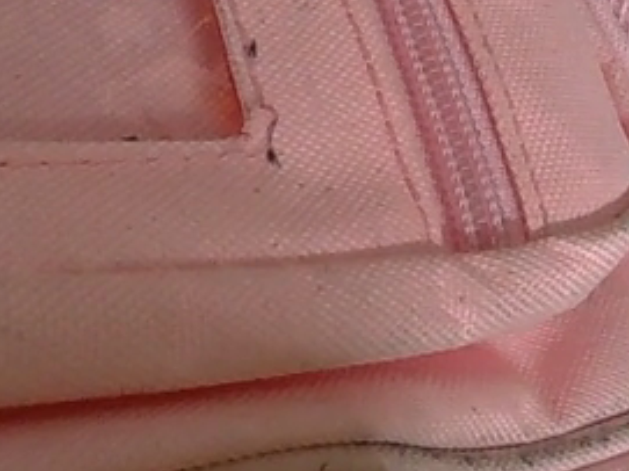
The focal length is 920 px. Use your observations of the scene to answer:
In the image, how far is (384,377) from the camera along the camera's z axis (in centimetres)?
9.1

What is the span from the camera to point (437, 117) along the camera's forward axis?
0.322 ft

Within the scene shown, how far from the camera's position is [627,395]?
0.349ft

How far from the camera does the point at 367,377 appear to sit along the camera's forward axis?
0.297ft

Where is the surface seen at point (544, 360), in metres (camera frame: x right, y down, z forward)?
(0.026, 0.014, 0.104)

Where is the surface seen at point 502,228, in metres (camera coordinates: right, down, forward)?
(0.020, -0.001, 0.097)

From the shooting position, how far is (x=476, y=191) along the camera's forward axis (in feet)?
0.319

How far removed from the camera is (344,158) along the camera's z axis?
9.5 cm

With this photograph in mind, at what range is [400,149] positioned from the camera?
9.7cm

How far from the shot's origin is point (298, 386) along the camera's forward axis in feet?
0.285

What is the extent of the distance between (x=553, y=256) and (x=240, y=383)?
0.120ft

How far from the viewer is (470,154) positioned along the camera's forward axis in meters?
0.098

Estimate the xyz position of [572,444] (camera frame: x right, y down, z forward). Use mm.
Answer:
(29, 23, 102)

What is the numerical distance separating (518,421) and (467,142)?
0.100 feet

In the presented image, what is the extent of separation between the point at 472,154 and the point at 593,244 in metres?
0.017
